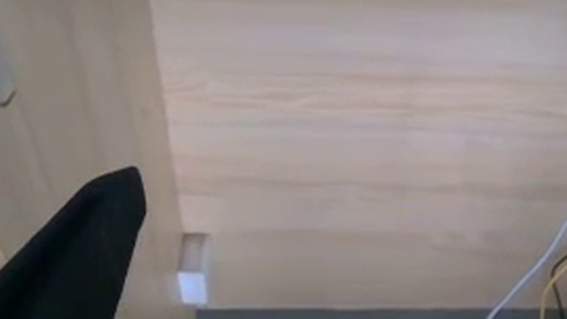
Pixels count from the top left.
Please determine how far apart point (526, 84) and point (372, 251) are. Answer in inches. 15.5 in.
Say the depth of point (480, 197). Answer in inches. 42.4 in.
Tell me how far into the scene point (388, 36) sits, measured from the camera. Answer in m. 0.888 m.
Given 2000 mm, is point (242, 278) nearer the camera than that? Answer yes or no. Yes.
